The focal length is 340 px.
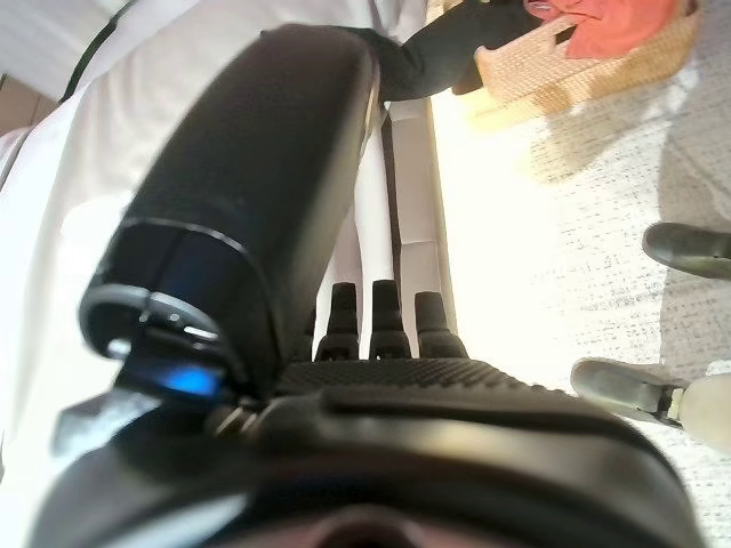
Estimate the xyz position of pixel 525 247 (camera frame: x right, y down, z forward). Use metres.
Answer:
(0.367, -0.042, 0.675)

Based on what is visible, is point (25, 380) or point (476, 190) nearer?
point (25, 380)

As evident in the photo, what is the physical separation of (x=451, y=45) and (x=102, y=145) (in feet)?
1.979

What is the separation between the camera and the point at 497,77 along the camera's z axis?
584mm

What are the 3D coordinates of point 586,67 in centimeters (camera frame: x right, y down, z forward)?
(42.8, -34.4, 59.5)

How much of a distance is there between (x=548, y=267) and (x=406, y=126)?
371 millimetres

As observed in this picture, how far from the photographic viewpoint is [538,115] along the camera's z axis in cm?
72.3

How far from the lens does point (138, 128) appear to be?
0.555 m

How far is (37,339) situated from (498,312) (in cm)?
75.4

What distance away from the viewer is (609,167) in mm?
647

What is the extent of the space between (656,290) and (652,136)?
0.948 feet

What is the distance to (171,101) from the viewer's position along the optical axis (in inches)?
21.27

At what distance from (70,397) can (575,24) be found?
32.79 inches

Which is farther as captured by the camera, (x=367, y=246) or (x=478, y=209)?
(x=478, y=209)

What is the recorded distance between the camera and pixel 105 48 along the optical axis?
2450mm

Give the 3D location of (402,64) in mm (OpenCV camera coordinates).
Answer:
(109, -337, 578)

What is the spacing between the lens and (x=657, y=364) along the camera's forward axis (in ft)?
1.765

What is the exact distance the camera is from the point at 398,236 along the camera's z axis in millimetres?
512

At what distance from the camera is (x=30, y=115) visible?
6.637 ft

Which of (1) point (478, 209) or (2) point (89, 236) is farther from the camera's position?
(1) point (478, 209)

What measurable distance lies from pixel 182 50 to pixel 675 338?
91.9cm
